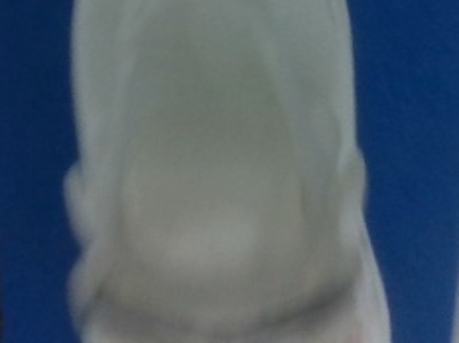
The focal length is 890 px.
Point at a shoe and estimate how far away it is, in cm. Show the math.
Pixel: (217, 148)
Opposite edges: (77, 138), (355, 128)
Span in the image = √((355 − 77)² + (138 − 128)²) = 278 px
Real span ≈ 5.3 cm
Depth = focal length × real span ÷ span in the image = 890 × 5.3 ÷ 278 = 17.0 cm
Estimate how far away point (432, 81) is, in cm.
16.9
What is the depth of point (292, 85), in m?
0.159
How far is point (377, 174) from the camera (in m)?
0.173
